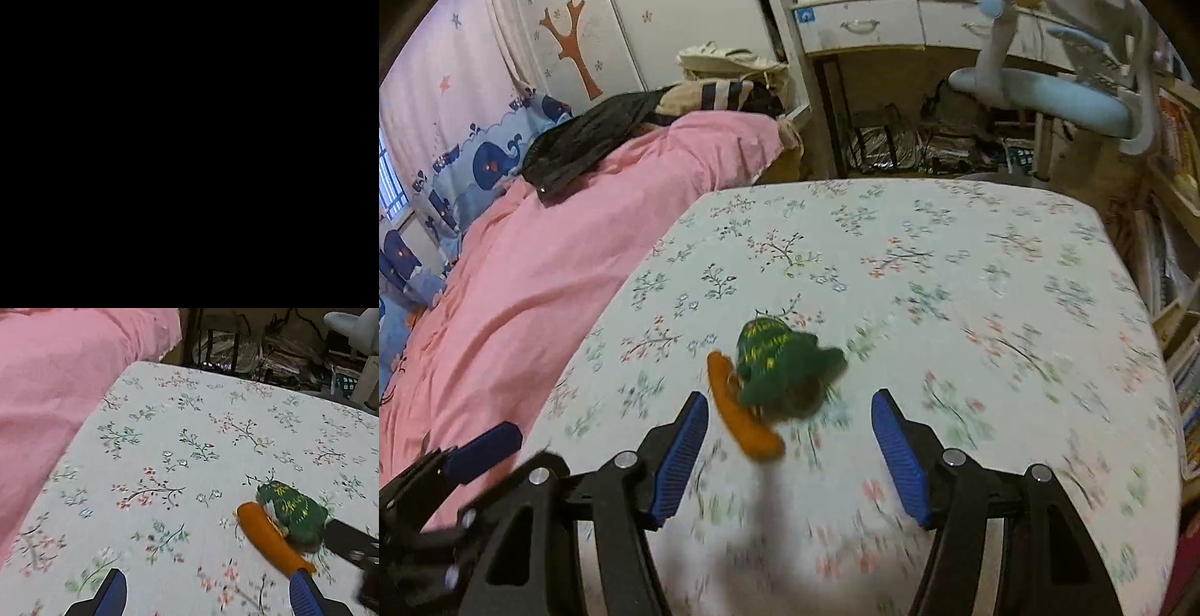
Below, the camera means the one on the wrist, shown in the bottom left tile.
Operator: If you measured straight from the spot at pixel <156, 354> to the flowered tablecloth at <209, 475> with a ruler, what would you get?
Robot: ~330 mm.
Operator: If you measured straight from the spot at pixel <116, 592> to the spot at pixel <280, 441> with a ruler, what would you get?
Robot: ~277 mm.
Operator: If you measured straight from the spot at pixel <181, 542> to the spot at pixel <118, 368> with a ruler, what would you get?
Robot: ~303 mm.
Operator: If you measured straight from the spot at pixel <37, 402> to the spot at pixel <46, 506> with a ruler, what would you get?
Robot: ~130 mm.
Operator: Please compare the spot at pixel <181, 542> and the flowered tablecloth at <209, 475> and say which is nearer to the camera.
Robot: The spot at pixel <181, 542>.
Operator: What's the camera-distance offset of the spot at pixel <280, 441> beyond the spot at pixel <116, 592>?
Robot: ~230 mm.
